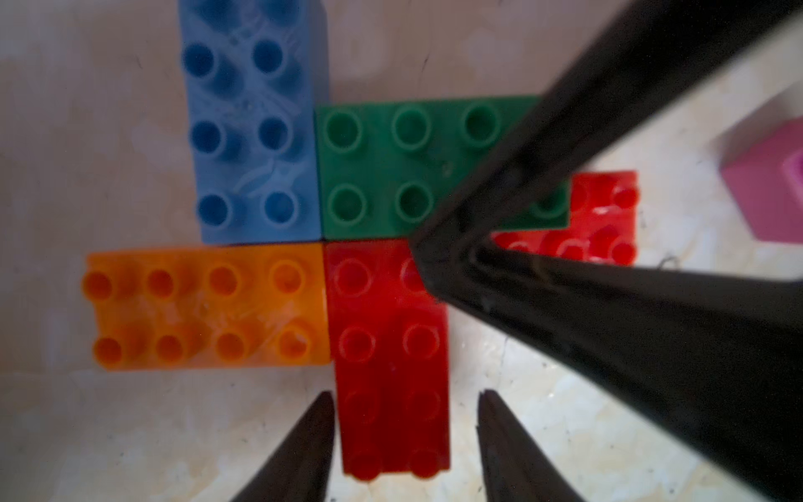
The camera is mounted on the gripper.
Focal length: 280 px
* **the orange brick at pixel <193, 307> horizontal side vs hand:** left
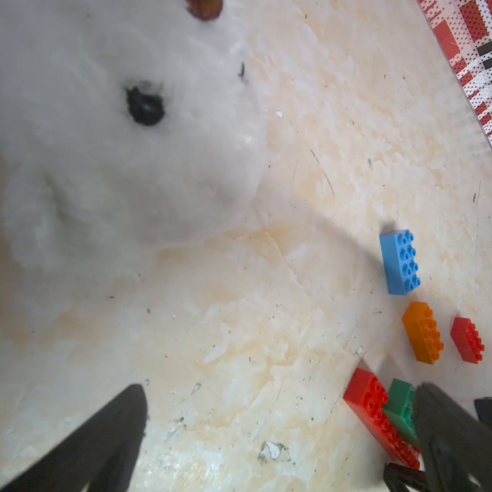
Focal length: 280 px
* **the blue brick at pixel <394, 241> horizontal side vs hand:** right
